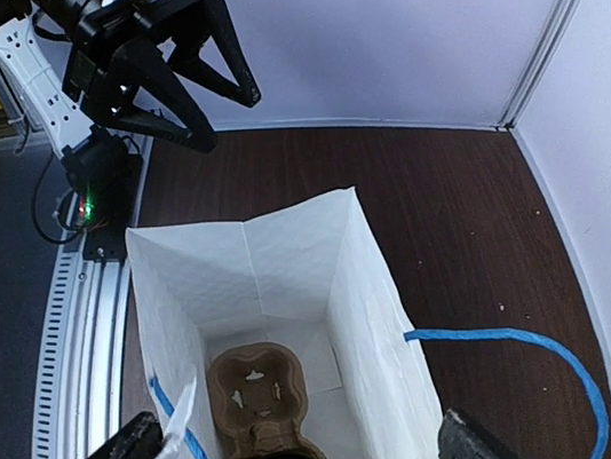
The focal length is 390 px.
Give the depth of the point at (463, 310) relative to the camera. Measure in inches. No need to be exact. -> It's roughly 20 in from the lens.
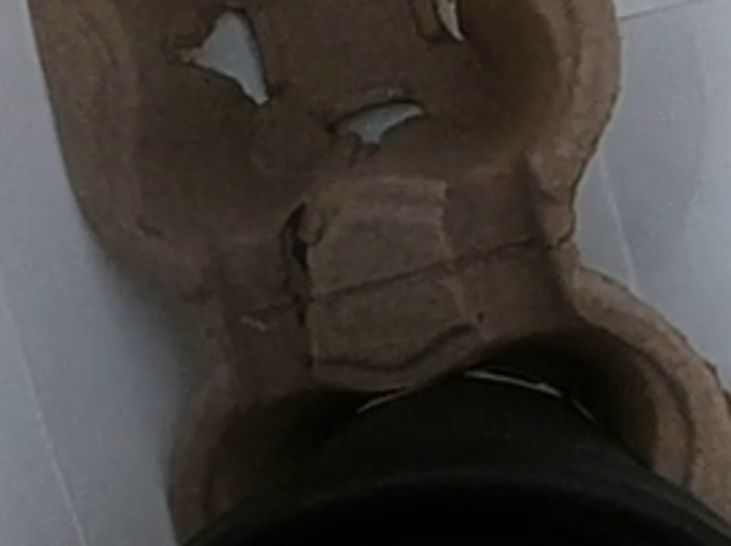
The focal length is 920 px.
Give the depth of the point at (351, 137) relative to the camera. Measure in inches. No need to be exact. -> It's roughly 7 in from the lens.
